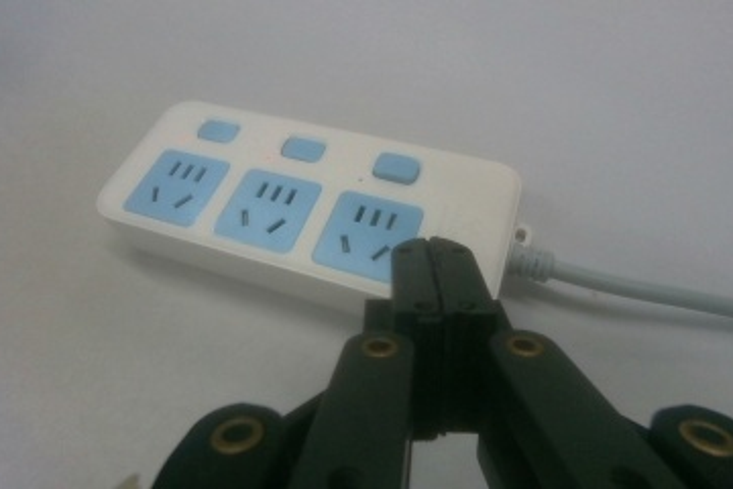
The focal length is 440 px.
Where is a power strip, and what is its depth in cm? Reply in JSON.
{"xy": [279, 200], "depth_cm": 17.5}
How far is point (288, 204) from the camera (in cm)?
17.4
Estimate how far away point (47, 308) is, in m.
0.189
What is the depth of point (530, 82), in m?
0.244
